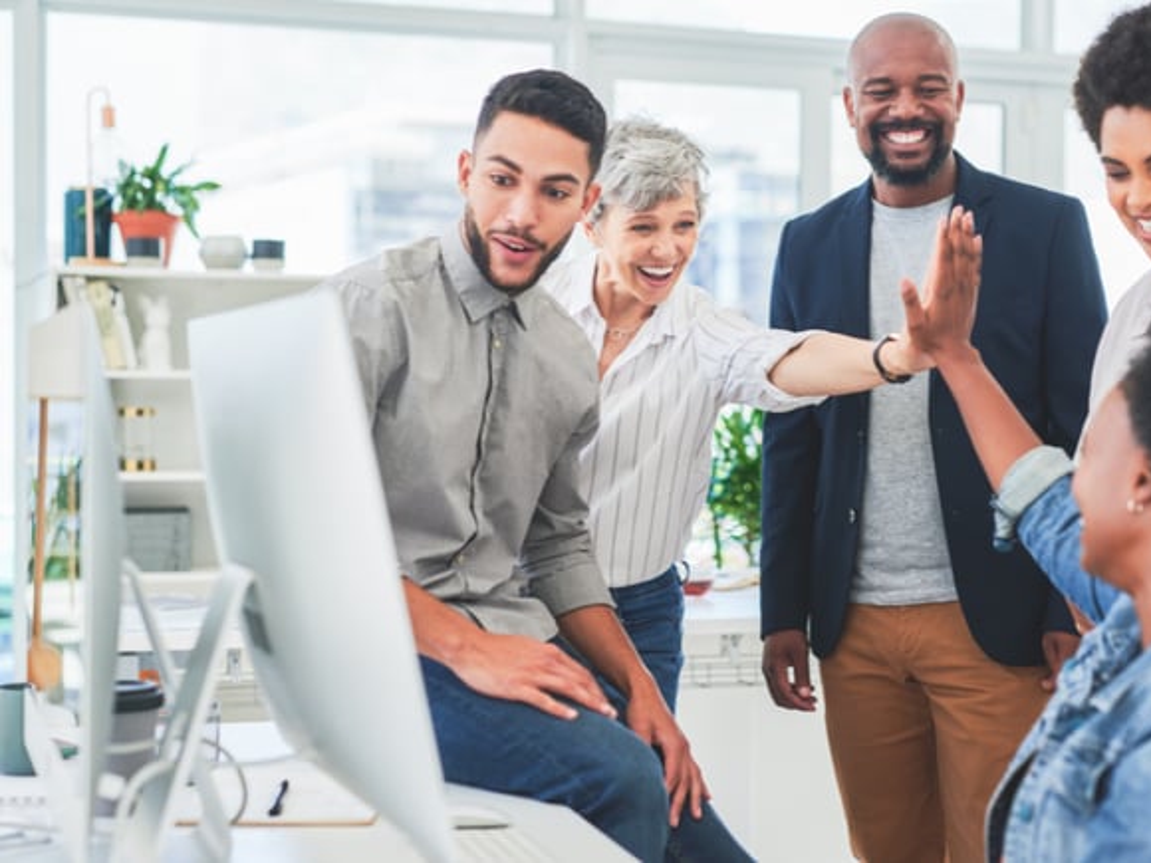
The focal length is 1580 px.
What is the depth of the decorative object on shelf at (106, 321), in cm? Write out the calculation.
Edges: (66, 275), (133, 369)
Actual size ≈ 32.8 cm
Apparent size = √((133 − 66)² + (369 − 275)²) = 115 px
Distance from the camera = focal length × actual size / apparent size = 1580 × 32.8 / 115 = 450.6 cm
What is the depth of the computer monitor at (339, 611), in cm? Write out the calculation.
Edges: (306, 292), (428, 862)
Actual size ≈ 40.7 cm
Apparent size = √((428 − 306)² + (862 − 292)²) = 583 px
Distance from the camera = focal length × actual size / apparent size = 1580 × 40.7 / 583 = 110.3 cm
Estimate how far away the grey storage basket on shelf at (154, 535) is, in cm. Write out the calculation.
Edges: (125, 539), (192, 539)
Actual size ≈ 19.5 cm
Apparent size = 192 − 125 = 67 px
Distance from the camera = focal length × actual size / apparent size = 1580 × 19.5 / 67 = 459.9 cm
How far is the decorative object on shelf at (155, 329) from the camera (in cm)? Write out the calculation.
Edges: (155, 296), (156, 372)
Actual size ≈ 22.1 cm
Apparent size = √((156 − 155)² + (372 − 296)²) = 76 px
Distance from the camera = focal length × actual size / apparent size = 1580 × 22.1 / 76 = 459.4 cm
